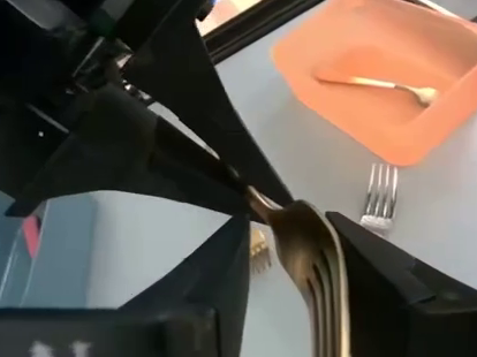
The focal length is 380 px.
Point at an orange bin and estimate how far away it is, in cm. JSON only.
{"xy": [469, 48], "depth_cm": 32.5}
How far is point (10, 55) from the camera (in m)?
0.08
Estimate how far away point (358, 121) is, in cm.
32.5
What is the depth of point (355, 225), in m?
0.10
